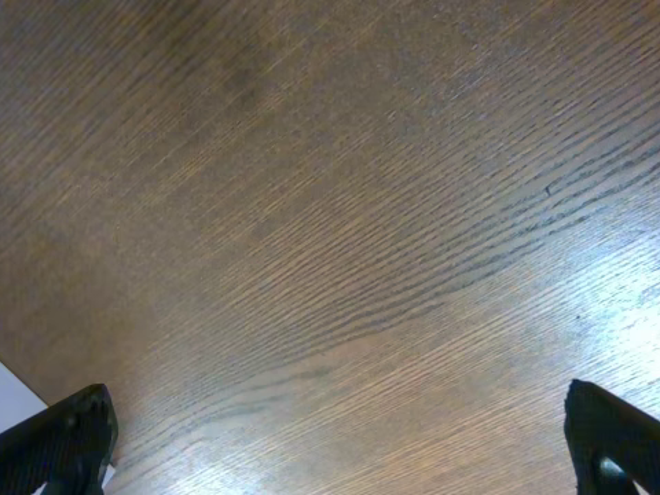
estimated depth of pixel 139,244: 25.2 cm.
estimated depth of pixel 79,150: 23.8 cm.
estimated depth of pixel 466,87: 20.5 cm.
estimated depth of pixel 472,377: 25.3 cm.
